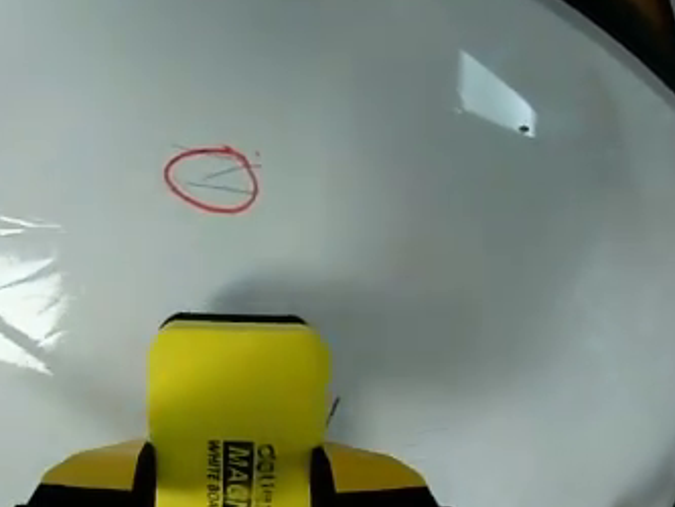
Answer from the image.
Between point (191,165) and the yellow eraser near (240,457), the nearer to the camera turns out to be the yellow eraser near (240,457).
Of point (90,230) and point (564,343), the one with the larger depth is point (564,343).
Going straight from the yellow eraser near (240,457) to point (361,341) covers 0.085 metres.
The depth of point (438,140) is 0.180 metres.
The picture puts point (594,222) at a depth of 0.211 metres.
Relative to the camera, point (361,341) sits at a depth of 0.174 metres.
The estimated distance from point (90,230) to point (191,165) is 0.047 metres.
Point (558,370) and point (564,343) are 0.014 metres apart.
